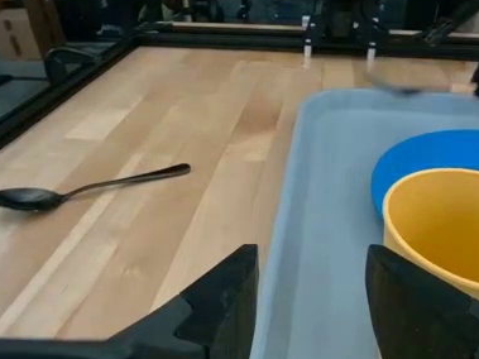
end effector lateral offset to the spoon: Left 22.4 cm.
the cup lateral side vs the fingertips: Right.
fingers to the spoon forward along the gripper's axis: 21.3 cm.
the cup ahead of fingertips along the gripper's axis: 9.4 cm.
